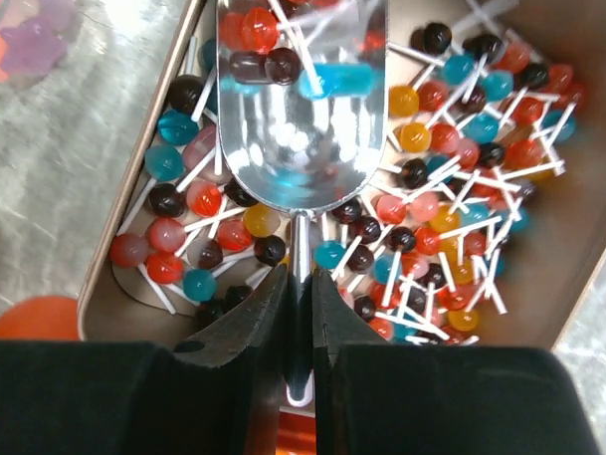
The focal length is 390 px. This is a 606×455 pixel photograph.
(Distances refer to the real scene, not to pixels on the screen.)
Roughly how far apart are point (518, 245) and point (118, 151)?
0.195 meters

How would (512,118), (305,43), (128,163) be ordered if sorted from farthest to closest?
(512,118)
(128,163)
(305,43)

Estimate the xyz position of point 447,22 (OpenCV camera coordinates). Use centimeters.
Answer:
(6.7, -9.6, 17.9)

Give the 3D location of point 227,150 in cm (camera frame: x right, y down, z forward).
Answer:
(-2.5, -2.6, 13.1)

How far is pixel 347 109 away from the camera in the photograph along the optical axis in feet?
0.438

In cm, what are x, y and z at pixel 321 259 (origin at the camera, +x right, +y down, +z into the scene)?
(0.9, 1.5, 18.1)

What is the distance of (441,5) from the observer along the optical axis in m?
0.177

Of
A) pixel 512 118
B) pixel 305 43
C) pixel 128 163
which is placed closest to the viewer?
pixel 305 43

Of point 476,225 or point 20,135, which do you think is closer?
point 20,135

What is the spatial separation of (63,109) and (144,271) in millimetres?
70

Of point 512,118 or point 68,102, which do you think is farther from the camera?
point 512,118

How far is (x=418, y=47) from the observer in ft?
0.580

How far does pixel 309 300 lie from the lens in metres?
0.124

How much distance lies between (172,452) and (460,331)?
19.0 centimetres

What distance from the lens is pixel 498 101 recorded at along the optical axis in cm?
18.7

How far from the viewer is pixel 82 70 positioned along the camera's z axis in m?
0.149

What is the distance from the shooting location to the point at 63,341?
36 millimetres

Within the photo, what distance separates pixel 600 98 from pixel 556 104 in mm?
18

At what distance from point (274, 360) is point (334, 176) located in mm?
63

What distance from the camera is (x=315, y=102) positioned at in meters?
0.133

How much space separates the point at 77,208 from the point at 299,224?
0.310 feet

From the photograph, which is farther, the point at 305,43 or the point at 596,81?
the point at 596,81

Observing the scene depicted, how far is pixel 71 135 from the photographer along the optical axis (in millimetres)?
153
